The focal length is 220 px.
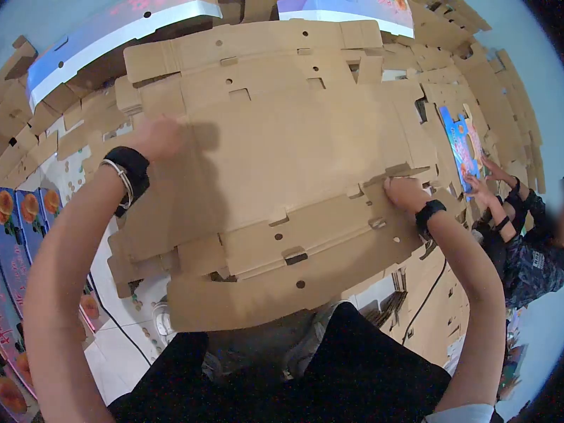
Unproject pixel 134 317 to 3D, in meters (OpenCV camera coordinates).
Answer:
(-0.374, 0.280, 0.415)

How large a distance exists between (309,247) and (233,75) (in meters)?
0.368

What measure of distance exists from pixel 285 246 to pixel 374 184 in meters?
0.248

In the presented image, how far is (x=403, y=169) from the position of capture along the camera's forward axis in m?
0.470

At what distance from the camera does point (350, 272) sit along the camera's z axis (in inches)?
12.70

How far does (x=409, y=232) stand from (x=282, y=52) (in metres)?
0.460

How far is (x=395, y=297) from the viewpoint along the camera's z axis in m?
0.590

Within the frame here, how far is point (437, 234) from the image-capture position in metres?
0.285

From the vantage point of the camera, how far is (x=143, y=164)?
341 millimetres

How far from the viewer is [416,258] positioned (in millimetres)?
533

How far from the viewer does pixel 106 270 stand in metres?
0.392

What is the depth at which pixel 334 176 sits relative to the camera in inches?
17.41

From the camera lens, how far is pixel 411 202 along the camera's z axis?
0.384 m

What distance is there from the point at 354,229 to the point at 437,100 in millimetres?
739

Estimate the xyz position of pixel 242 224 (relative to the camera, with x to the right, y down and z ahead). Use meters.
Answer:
(-0.072, 0.024, 0.393)

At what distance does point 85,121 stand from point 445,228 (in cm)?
85.9

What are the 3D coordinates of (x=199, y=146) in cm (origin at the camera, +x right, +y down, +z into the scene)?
(-15.3, -12.3, 37.3)
